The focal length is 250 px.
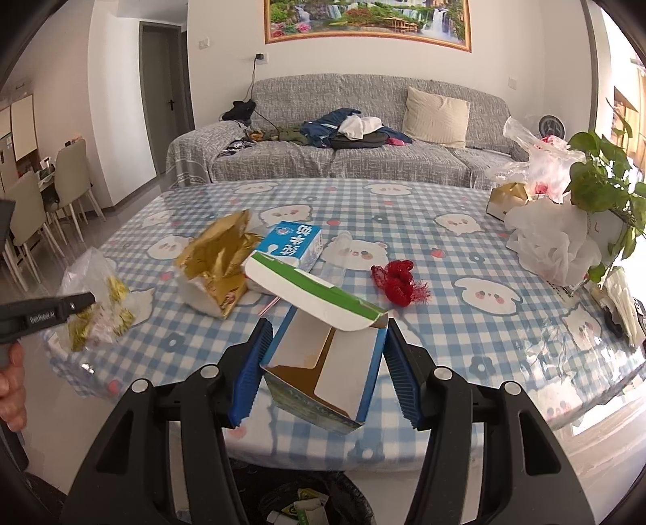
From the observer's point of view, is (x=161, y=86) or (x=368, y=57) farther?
(x=161, y=86)

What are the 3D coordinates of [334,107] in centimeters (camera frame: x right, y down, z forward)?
(3.3, -103.0, 141.7)

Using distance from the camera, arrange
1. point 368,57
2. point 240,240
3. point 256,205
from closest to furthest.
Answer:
point 240,240
point 256,205
point 368,57

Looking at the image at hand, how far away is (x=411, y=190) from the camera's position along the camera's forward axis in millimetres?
571

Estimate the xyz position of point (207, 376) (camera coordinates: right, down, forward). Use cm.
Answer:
(-3.9, 3.6, 6.7)

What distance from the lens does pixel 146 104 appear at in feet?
6.722

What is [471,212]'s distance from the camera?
0.484 metres

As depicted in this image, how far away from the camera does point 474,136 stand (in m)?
1.358

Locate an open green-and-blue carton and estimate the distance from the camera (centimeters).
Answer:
(323,371), 8.6 centimeters

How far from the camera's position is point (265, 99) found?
1.435 meters

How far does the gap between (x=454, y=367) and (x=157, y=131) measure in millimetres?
3830

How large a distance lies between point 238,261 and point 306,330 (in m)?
0.273

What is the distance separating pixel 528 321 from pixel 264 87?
1.919 m

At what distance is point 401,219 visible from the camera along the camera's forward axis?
0.455 metres

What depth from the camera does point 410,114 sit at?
1.346m

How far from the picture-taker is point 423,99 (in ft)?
4.160

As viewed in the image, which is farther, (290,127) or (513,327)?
(290,127)

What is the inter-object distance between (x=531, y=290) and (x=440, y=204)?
28.8 centimetres
